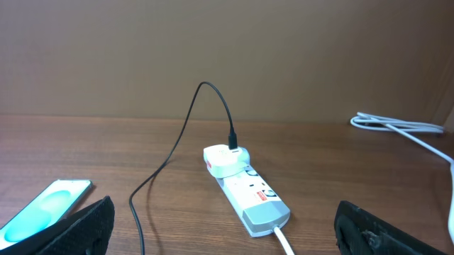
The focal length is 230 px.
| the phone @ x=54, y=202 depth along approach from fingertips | 19.1 cm |
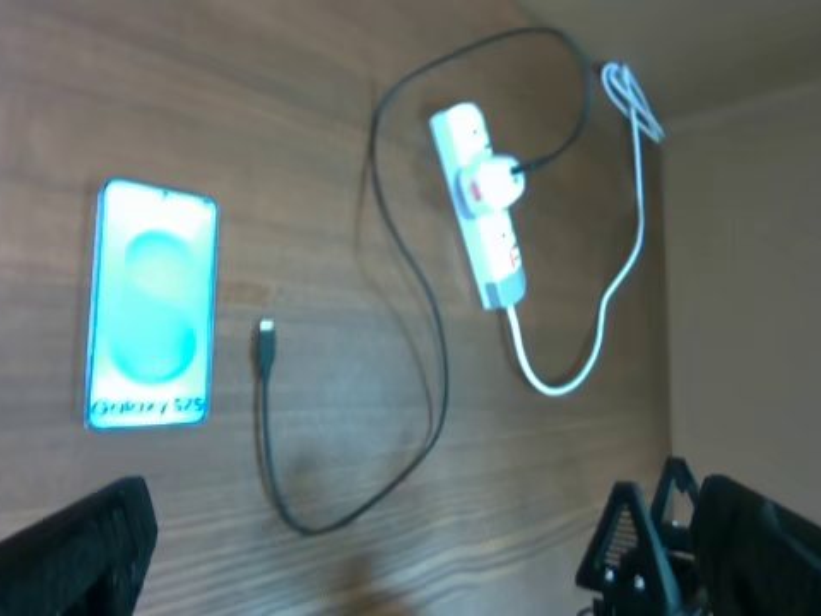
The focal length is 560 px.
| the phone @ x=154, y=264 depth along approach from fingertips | 24.6 cm |
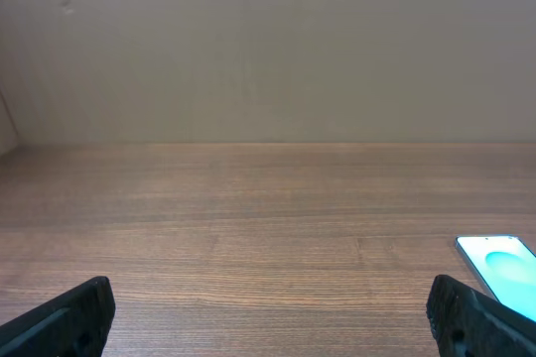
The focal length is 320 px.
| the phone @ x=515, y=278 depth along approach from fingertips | 16.9 cm |
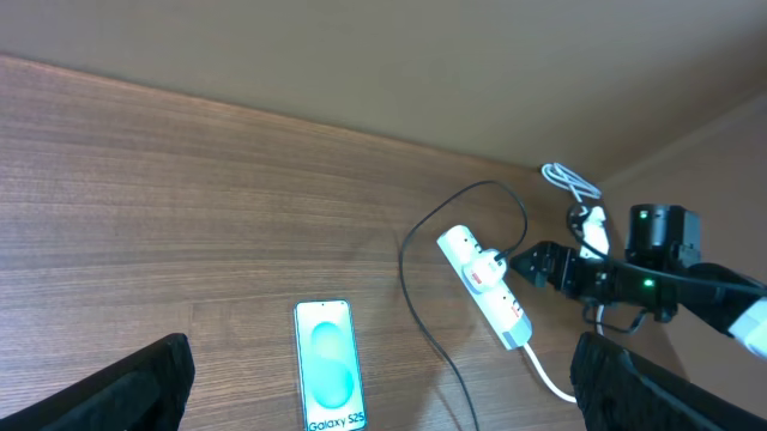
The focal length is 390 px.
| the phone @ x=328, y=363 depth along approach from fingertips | 25.2 cm |
